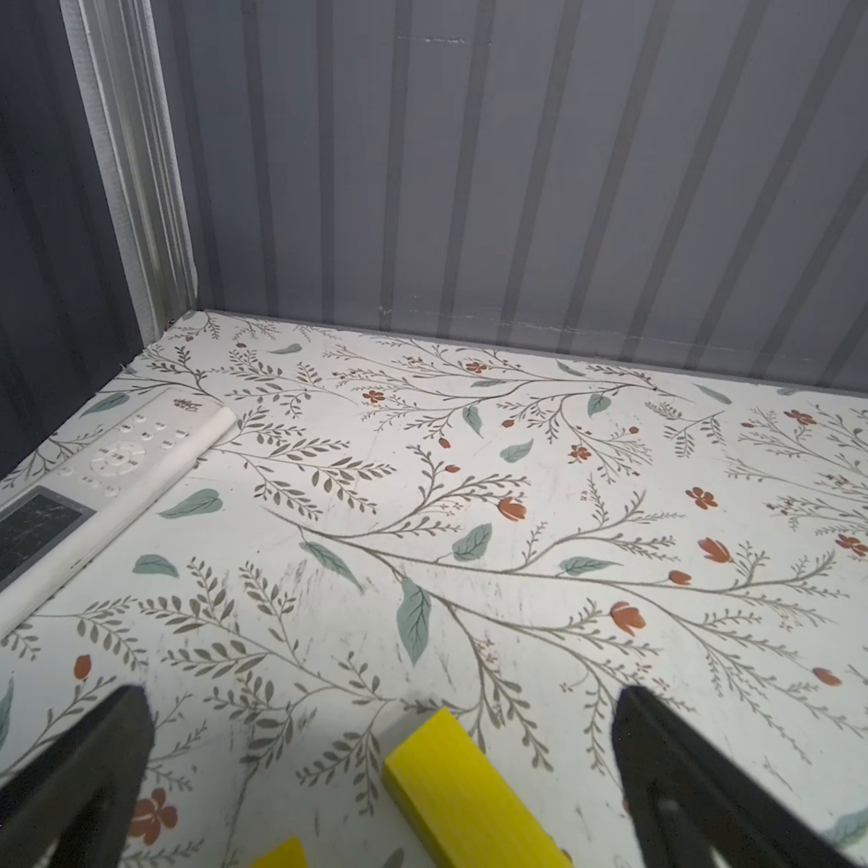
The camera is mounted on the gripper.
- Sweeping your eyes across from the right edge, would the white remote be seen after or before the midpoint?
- After.
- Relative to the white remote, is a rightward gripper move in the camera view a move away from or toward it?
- Away from.
